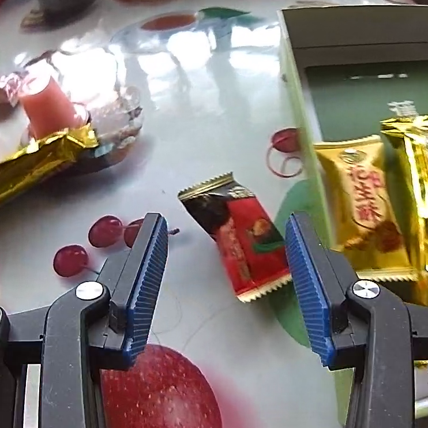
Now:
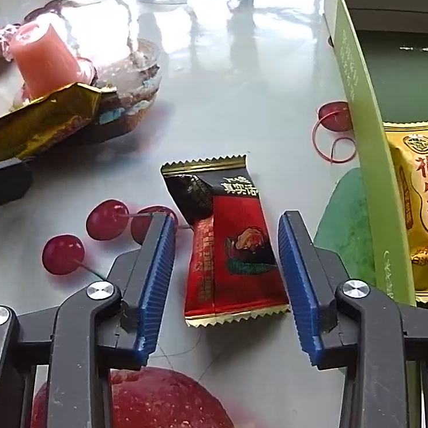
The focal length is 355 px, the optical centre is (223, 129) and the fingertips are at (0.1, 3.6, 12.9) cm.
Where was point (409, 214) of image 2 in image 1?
[342, 211]
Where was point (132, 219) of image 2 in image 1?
[125, 229]
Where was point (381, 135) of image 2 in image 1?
[312, 153]
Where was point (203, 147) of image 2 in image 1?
[184, 171]
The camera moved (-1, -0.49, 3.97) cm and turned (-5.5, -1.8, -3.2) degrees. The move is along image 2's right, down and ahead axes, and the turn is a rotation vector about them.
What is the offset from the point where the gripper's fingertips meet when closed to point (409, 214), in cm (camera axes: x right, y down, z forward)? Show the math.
Match in image 1: (342, 211)
Lens distortion: too large to triangulate
Depth ≈ 11.3 cm
Right of the camera ≈ 6.7 cm
Down from the camera ≈ 3.1 cm
From the fingertips = (right, down, depth) - fingertips = (6.7, 3.1, 11.3) - (0.1, 3.6, 12.9) = (6.6, -0.5, -1.6) cm
Between the fingers? no
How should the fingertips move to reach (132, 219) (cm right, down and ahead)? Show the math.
Match in image 1: (125, 229)
Lens distortion: too large to triangulate
Depth ≈ 13.9 cm
Right of the camera ≈ -3.7 cm
Down from the camera ≈ 3.7 cm
From the fingertips = (right, down, depth) - fingertips = (-3.7, 3.7, 13.9) - (0.1, 3.6, 12.9) = (-3.8, 0.1, 1.0) cm
Between the fingers? maybe
